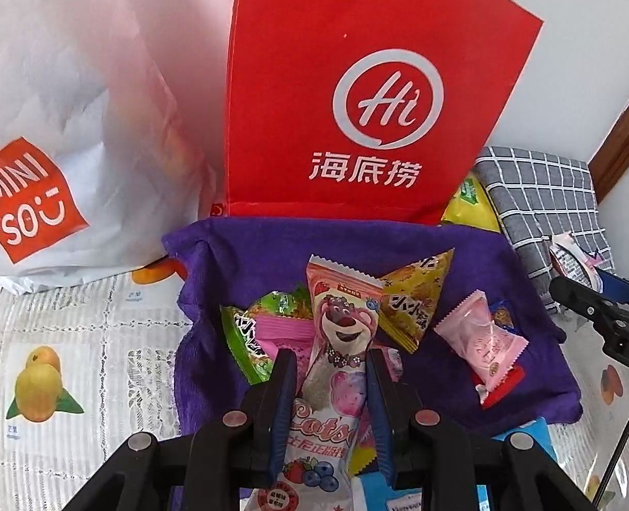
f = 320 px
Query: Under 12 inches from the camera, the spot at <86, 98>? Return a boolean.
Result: True
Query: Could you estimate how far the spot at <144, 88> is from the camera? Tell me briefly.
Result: Around 6.6 inches.
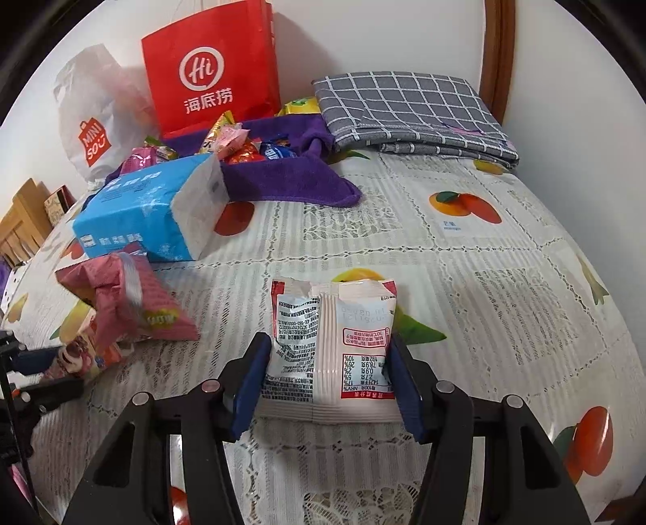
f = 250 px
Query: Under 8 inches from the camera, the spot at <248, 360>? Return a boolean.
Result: True
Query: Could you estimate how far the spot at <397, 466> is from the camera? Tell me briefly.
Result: Around 3.3 inches.
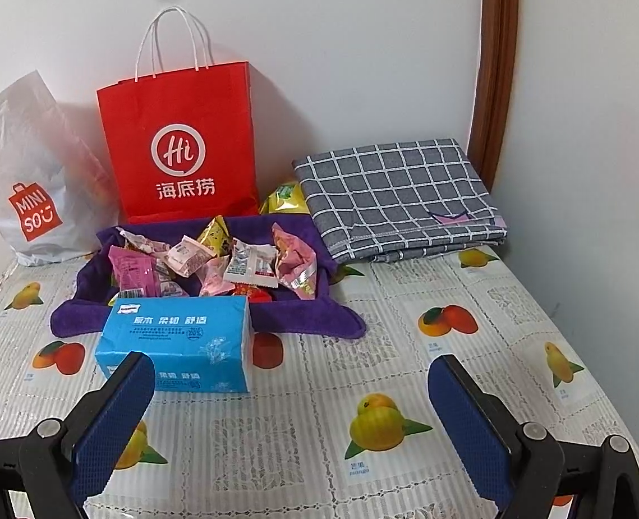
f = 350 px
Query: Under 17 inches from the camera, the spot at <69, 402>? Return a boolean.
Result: True
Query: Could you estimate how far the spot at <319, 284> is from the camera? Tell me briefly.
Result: Around 16.3 inches.
